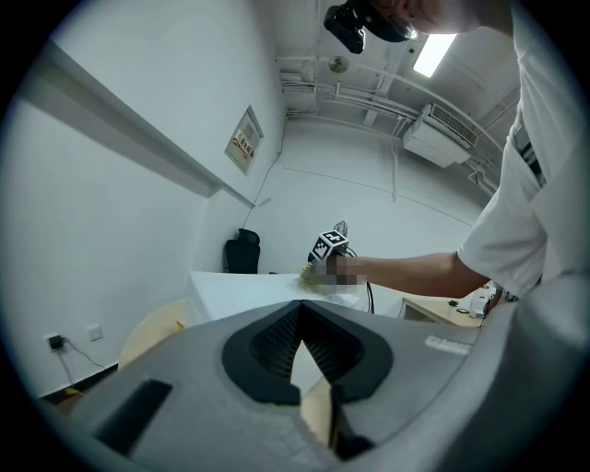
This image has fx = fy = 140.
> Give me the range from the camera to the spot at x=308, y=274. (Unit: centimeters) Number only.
46.1
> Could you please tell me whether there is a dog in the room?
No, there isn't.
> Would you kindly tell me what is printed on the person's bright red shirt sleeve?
The sleeve is white, not red.
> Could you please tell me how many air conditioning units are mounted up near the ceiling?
There is one air conditioning unit near the ceiling.
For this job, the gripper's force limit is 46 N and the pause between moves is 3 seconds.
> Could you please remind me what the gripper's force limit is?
It is 46 N.
